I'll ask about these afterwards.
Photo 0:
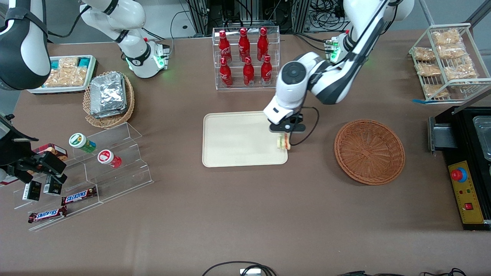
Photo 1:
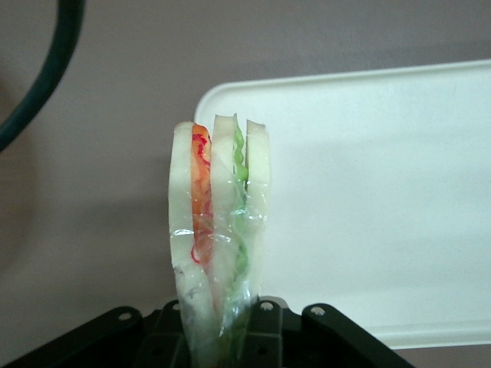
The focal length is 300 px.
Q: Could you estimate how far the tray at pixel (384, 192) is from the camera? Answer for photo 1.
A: I'd estimate 281 mm.
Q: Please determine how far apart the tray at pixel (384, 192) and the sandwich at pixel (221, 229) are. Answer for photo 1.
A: 221 mm
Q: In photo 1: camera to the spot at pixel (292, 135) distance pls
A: Close to 273 mm.
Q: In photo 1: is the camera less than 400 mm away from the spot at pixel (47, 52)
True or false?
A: True
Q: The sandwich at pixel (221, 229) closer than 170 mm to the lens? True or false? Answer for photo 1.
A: True
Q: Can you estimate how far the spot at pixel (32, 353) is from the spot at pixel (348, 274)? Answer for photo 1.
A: approx 264 mm
